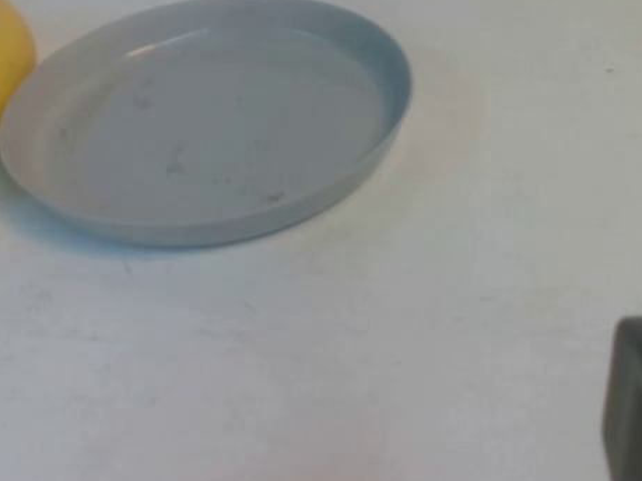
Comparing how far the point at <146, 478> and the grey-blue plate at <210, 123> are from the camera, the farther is the grey-blue plate at <210, 123>.
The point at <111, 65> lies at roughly 45.5 cm from the camera.
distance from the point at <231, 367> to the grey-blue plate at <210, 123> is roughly 15.1 cm
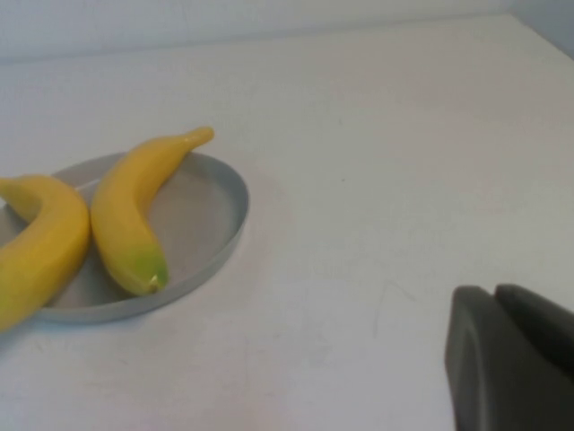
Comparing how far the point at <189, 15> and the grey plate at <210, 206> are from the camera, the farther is the point at <189, 15>.
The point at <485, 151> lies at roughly 46.7 cm from the camera.
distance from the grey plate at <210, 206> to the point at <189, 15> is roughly 40.1 cm
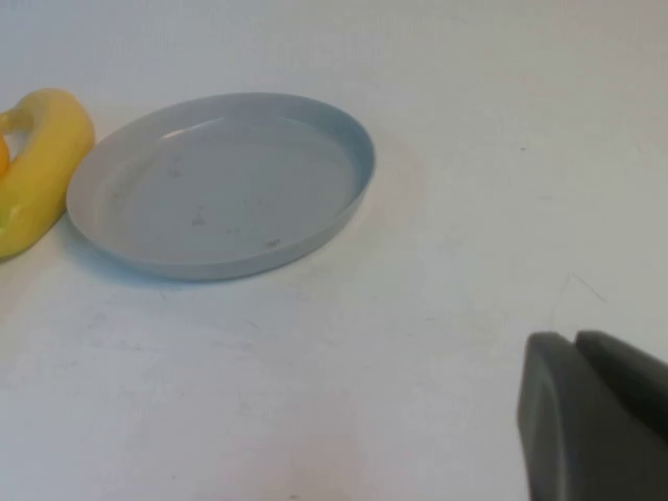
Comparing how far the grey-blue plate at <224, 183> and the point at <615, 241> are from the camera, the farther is the grey-blue plate at <224, 183>.
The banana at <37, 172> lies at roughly 39.5 cm from the camera.
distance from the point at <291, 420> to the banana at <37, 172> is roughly 23.7 cm
